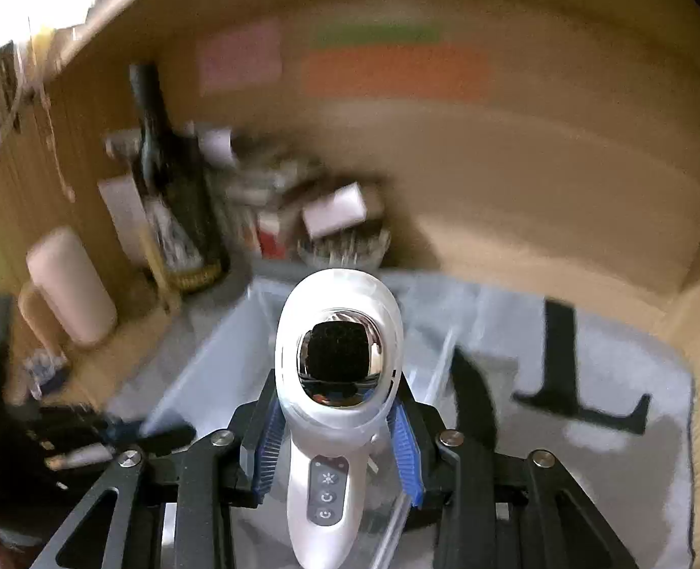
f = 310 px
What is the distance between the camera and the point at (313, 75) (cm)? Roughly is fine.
Depth: 31 cm.
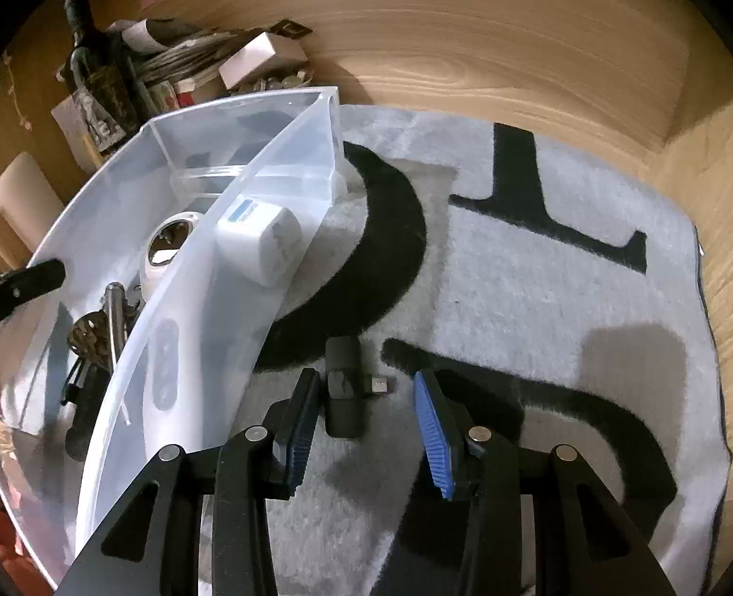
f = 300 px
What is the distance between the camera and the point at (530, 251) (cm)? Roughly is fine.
Depth: 16 cm.
